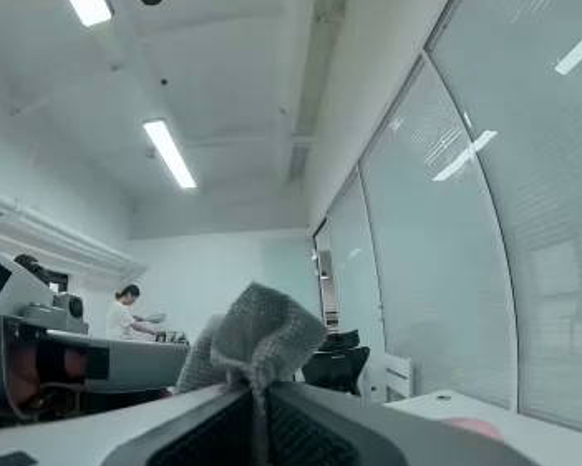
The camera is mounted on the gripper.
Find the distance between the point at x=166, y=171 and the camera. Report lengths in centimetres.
335.5 centimetres.
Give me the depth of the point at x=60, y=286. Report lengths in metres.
2.275 metres.
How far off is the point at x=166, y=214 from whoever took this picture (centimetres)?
381.5 centimetres.
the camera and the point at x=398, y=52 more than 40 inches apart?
Yes.
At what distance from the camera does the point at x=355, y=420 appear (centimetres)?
6.4 centimetres.
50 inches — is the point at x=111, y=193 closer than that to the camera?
No.
